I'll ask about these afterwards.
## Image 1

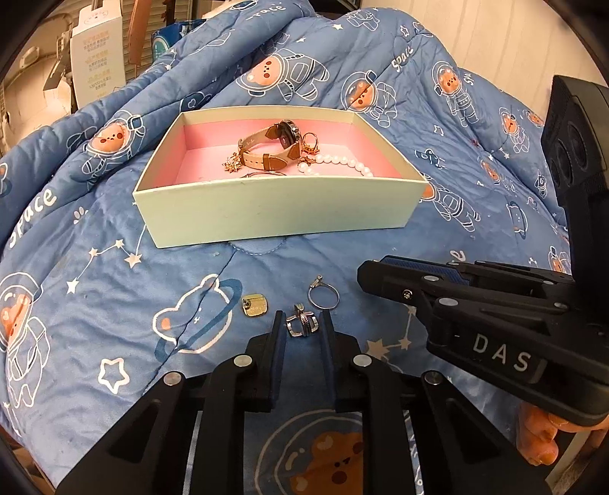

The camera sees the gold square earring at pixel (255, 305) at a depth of 12.7 centimetres.
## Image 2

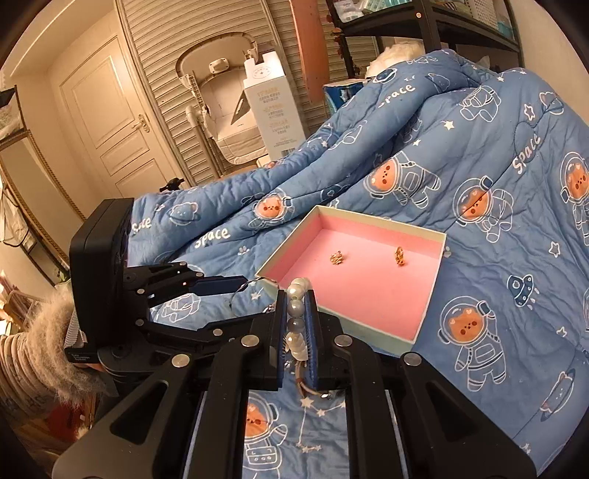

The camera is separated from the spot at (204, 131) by 114.8 centimetres.
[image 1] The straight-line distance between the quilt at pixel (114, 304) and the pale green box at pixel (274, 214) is 11.8 centimetres.
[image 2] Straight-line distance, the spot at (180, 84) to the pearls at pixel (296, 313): 150.2 centimetres.
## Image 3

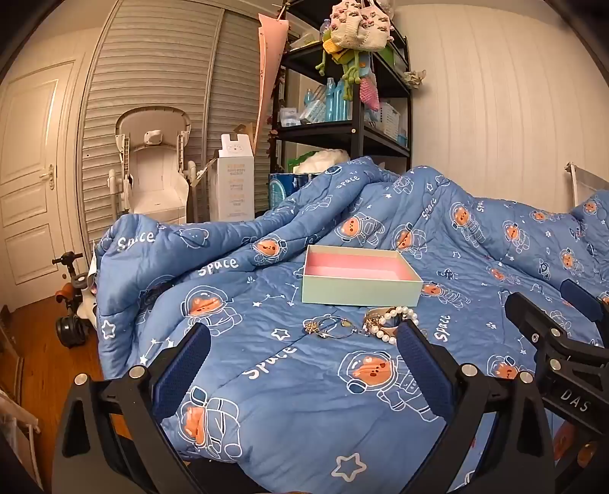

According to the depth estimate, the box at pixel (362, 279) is 34.9 centimetres from the camera.
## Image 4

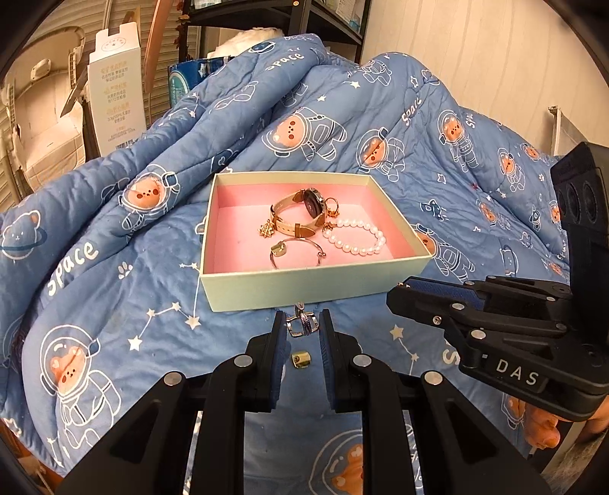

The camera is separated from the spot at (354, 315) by 20.1 centimetres.
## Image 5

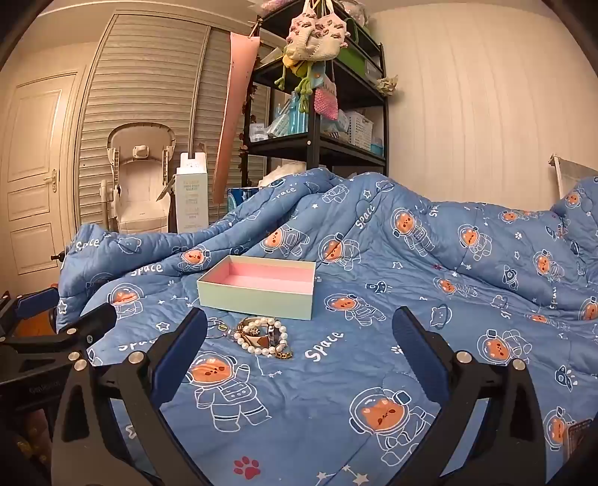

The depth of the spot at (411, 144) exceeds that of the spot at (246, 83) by 31.3 centimetres.
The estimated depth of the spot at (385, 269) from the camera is 51.9 centimetres.
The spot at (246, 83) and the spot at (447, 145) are 120.1 centimetres apart.
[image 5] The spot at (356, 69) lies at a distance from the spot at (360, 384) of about 140.1 centimetres.
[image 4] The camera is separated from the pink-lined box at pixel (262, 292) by 17.4 centimetres.
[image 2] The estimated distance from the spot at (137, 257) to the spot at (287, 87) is 51.9 centimetres.
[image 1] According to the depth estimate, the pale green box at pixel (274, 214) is 14.4 centimetres from the camera.
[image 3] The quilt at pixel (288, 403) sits 18.1 centimetres from the camera.
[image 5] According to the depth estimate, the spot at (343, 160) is 128.0 centimetres from the camera.
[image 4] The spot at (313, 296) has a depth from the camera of 19.4 centimetres.
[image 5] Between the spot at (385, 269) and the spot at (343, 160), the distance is 93.8 centimetres.
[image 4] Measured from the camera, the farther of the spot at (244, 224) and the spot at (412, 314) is the spot at (244, 224).
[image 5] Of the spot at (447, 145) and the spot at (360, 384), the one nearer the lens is the spot at (360, 384).
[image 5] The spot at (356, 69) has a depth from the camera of 100.3 centimetres.
